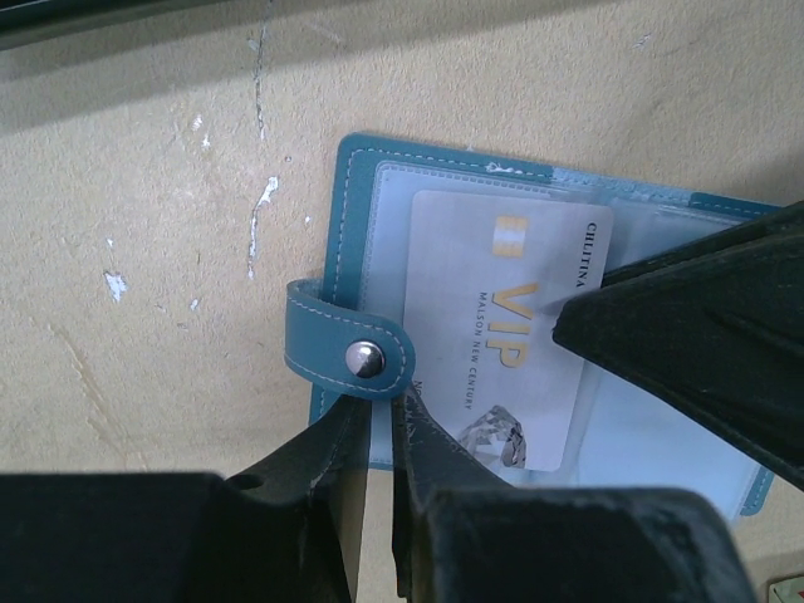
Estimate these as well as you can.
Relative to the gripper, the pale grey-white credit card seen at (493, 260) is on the right.
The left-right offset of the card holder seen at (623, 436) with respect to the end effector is 7.8 cm right.
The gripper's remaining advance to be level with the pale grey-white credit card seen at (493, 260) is 2.0 cm.
